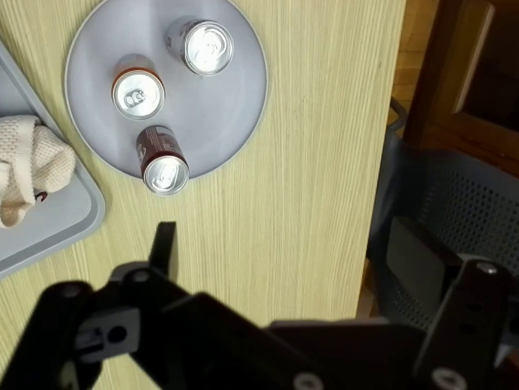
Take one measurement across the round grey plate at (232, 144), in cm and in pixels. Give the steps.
Actual size ≈ 26.7 cm
Edges: (65, 98), (266, 98)
Apparent size = 266 - 65 = 201 px
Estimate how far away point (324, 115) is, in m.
0.603
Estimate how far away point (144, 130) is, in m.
0.540
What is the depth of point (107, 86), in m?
0.506
